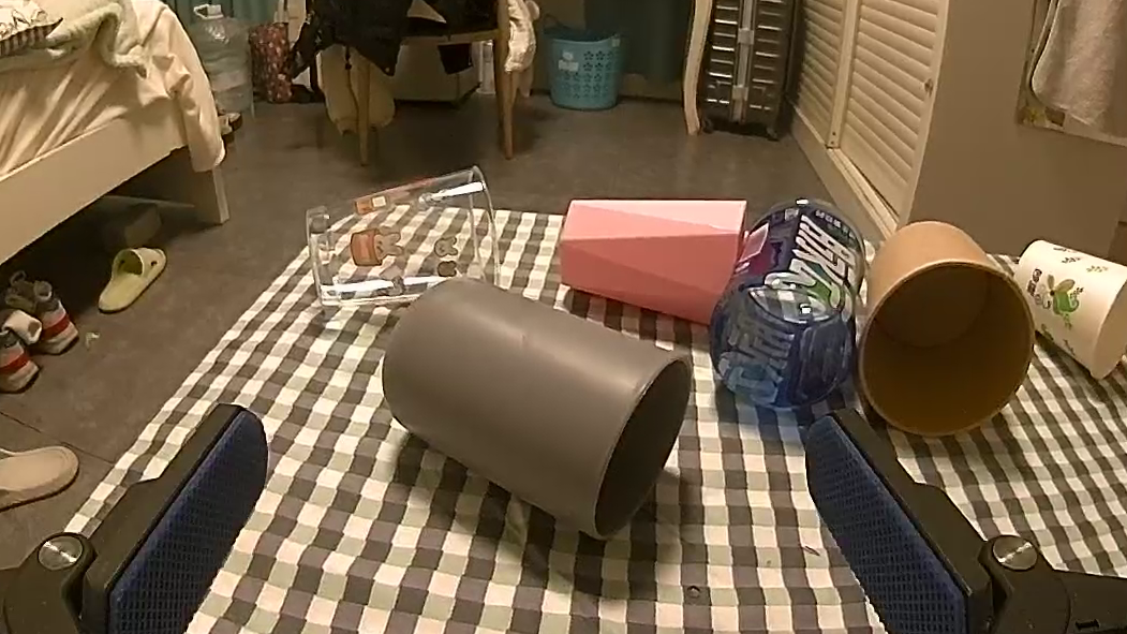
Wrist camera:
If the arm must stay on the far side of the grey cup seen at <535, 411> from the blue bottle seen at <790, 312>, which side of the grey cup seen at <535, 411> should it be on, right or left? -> left
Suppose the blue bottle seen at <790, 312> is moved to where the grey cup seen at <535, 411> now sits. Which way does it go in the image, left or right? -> left
